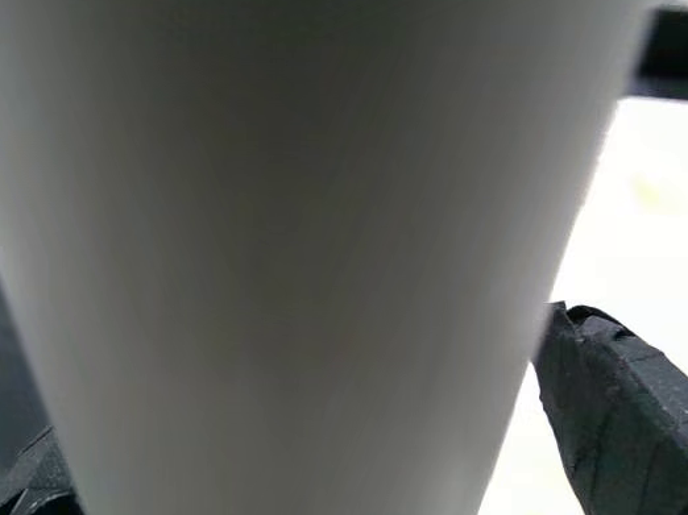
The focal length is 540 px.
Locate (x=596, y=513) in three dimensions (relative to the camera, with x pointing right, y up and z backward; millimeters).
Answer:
(36, -37, -76)

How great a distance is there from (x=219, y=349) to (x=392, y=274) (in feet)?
0.056

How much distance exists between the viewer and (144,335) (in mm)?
48

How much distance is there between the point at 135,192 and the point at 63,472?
0.039 meters

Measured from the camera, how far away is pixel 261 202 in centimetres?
4.4

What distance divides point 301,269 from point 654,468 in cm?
5.3

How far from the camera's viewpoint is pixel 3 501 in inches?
2.46

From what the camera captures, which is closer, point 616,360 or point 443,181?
point 443,181

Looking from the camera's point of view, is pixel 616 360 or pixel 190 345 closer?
pixel 190 345

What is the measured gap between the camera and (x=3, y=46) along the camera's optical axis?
0.044m

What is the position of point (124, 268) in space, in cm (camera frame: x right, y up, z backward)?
(-1.9, -0.1, -4.6)

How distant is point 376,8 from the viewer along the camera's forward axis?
0.134 ft

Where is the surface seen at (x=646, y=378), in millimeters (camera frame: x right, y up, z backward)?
(41, -16, -72)

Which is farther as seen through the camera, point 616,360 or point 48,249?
point 616,360

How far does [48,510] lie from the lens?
0.059 m

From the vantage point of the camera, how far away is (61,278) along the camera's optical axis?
0.160ft

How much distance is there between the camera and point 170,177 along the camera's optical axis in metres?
0.044

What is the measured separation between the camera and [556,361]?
0.282ft
